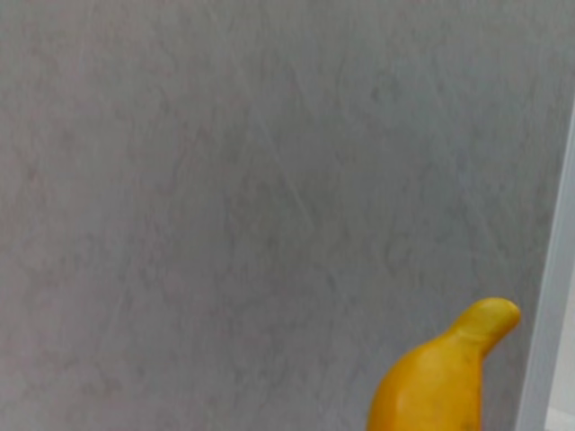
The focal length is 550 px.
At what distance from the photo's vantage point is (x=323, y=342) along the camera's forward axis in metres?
0.638

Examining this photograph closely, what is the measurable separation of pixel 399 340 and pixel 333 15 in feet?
1.325

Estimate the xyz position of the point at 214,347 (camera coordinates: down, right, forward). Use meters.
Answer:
(0.134, -0.069, 0.566)

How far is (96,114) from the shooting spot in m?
0.499

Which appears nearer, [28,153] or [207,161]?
[28,153]

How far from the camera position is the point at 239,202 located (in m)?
0.575

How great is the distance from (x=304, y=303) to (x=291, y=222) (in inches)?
3.74

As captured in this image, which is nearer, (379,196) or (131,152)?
(131,152)

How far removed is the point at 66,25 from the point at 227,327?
32.5 cm

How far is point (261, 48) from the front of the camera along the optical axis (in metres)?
0.583

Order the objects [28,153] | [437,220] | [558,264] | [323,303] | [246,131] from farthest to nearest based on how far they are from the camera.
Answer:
1. [558,264]
2. [437,220]
3. [323,303]
4. [246,131]
5. [28,153]

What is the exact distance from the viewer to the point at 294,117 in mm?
606

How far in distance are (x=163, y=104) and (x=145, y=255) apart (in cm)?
14.7

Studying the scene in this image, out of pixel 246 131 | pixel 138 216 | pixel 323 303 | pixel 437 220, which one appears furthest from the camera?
pixel 437 220

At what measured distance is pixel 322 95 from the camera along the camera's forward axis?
624mm

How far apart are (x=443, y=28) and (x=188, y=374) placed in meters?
0.527

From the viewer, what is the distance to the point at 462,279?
29.51 inches

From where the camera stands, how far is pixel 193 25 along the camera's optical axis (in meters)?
0.543

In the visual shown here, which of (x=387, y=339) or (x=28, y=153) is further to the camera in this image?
(x=387, y=339)

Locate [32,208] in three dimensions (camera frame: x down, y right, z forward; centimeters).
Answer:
(-0.8, -21.3, 47.4)

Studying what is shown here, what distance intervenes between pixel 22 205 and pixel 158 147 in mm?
130

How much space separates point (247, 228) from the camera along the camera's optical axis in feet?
1.906

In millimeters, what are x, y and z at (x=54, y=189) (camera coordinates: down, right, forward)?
(-25, -199, 483)
